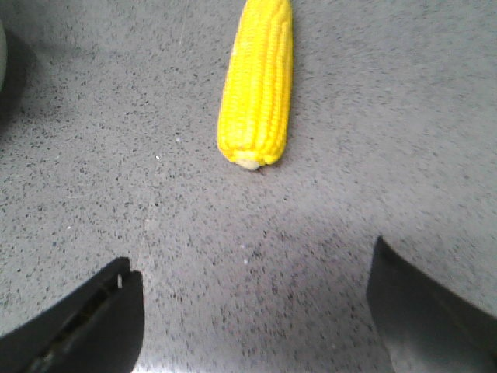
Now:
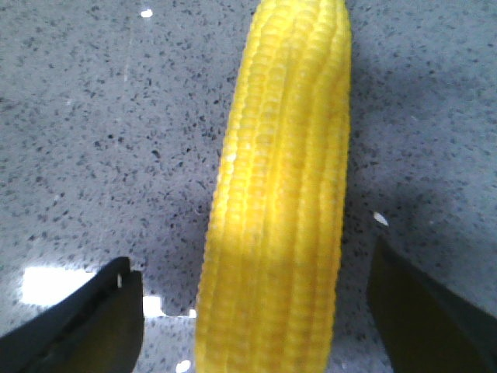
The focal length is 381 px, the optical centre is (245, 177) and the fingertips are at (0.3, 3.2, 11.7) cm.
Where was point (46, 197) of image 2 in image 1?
[137, 95]
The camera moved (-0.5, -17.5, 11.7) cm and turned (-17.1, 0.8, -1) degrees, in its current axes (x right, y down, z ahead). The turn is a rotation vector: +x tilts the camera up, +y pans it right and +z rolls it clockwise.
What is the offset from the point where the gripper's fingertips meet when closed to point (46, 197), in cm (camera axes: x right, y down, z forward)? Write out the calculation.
Match in image 1: (137, 95)
Lens distortion: small
Without the rotation = (137, 95) rotated by (17.1, -0.8, 1) degrees = (120, -39)
Shift in y = -39 - 197 = -236 px
Pixels from centre = -39 - 177 = -216 px
Depth = (focal length * move down - pixels from centre * move ahead) / shift = (381 * (-17.5) - (-216) * 11.7) / (-236) = (-6667.5 - (-2527.2)) / (-236) = -4140.3 / (-236) = 17.5 cm
Right of the camera = (x - centre x) * depth / focal length = (46 - 245) * 17.5 / 381 = -9.1 cm
Down from the camera = (y - centre y) * depth / focal length = (197 - 177) * 17.5 / 381 = 0.9 cm
Offset = (right, down, depth) - fingertips = (-9.1, 0.9, 17.5) - (0.3, 3.2, 11.7) = (-9.4, -2.3, 5.8) cm
Between the fingers? no
